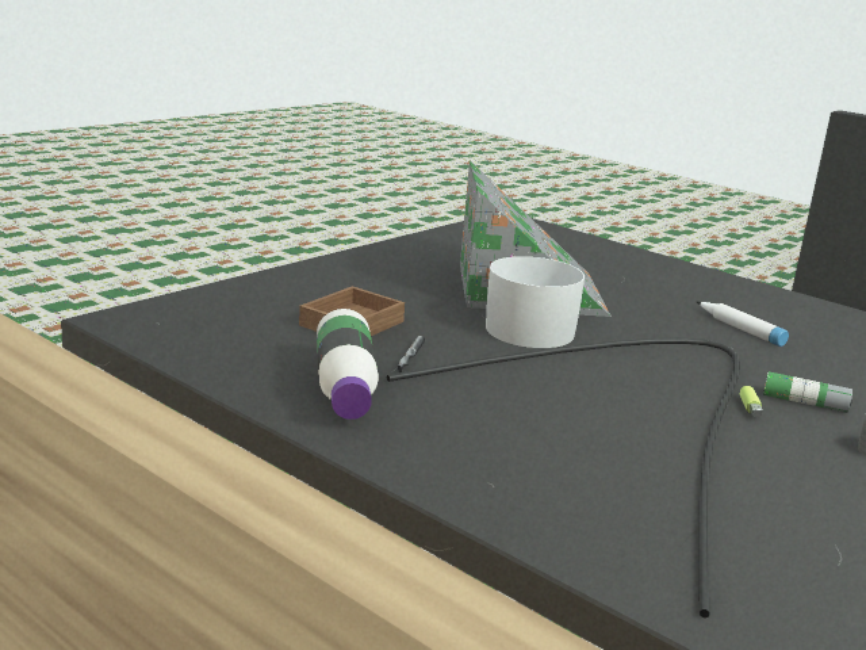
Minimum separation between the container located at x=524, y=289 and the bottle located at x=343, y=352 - 13.6 cm
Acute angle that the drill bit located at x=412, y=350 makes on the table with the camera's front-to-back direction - 12 degrees
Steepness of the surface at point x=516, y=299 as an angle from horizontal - 89 degrees
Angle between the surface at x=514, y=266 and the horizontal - 90 degrees
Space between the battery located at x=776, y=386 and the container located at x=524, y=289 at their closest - 18.1 cm
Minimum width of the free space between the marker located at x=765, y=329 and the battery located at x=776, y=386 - 11.4 cm
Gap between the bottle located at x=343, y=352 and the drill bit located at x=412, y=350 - 2.6 cm
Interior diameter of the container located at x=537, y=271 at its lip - 8.9 cm
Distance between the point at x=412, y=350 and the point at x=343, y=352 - 12.8 cm
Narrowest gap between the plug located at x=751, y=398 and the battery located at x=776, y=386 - 1.2 cm
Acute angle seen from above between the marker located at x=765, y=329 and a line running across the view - 56 degrees
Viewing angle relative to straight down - 69 degrees
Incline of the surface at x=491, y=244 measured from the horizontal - 90 degrees
